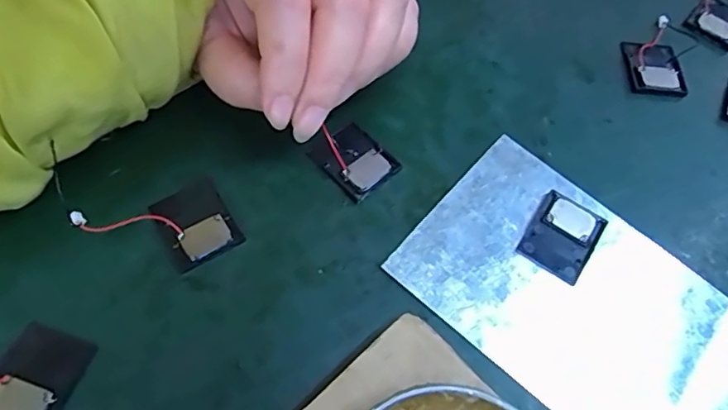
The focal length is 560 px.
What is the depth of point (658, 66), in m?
0.258
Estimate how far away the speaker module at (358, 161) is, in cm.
22.3
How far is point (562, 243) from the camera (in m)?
0.208
